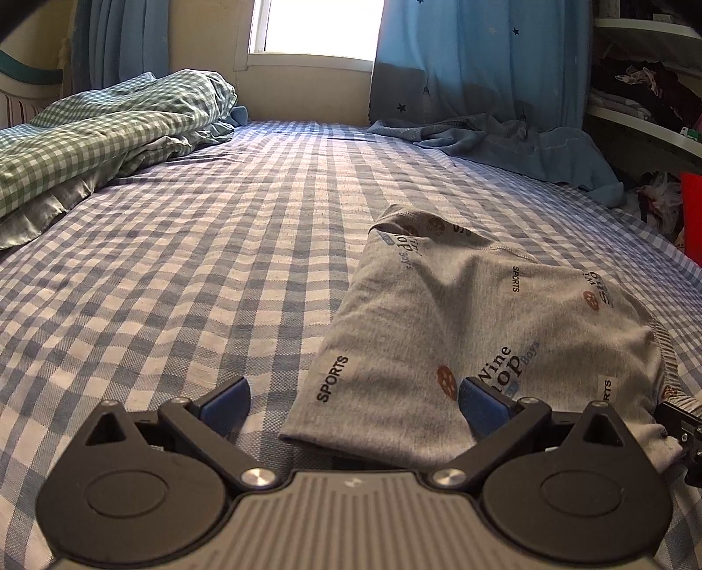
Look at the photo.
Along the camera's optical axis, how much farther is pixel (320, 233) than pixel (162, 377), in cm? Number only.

15.5

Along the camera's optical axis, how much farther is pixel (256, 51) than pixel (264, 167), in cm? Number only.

45.3

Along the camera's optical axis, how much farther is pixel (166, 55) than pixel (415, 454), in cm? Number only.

68.6

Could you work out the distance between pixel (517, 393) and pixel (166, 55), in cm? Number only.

143.8

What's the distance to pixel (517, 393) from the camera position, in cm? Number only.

15.3

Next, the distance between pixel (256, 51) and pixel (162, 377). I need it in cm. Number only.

133.2

